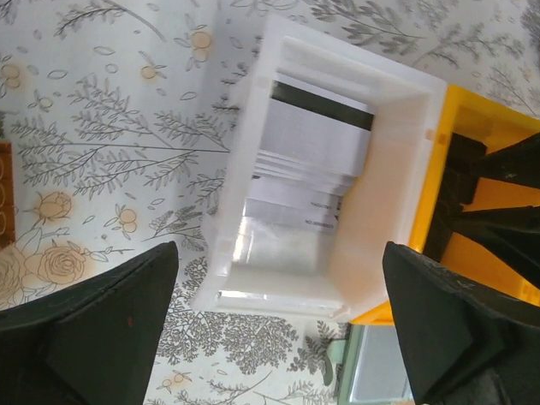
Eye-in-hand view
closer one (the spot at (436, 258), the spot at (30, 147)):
The spot at (30, 147).
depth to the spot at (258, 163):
27.5 centimetres.
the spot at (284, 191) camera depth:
28.6 centimetres.
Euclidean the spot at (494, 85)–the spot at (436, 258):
17.1 centimetres.
